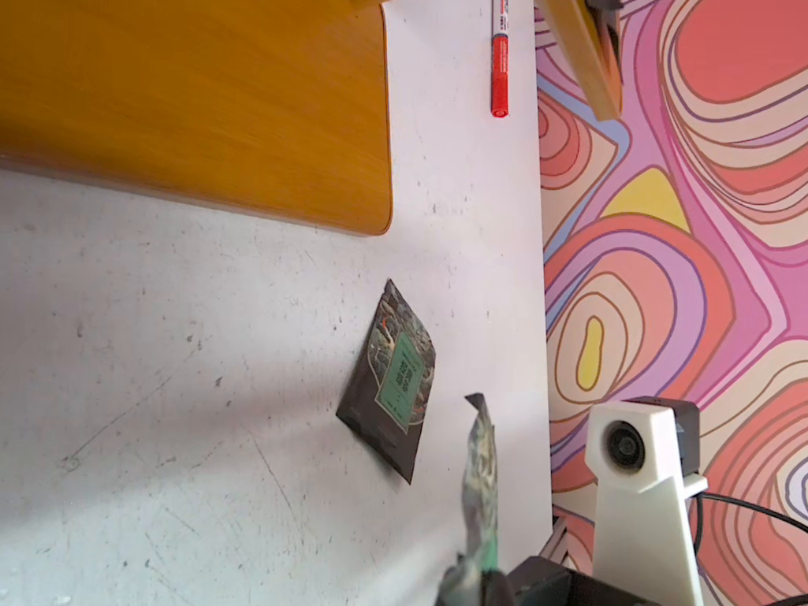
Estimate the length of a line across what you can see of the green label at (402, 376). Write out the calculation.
Actual size ≈ 4.6 cm
Edges: (391, 416), (413, 343)
Size in the image = √((413 − 391)² + (416 − 343)²) = 76 px
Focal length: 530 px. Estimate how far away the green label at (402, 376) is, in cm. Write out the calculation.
Depth = focal length × actual size ÷ size in the image = 530 × 4.6 ÷ 76 = 32.1 cm
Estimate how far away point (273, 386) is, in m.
0.23
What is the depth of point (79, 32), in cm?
15.2
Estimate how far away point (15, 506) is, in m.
0.14
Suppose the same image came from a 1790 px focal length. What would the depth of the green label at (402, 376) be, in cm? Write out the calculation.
Depth = focal length × actual size ÷ size in the image = 1790 × 4.6 ÷ 76 = 108.3 cm
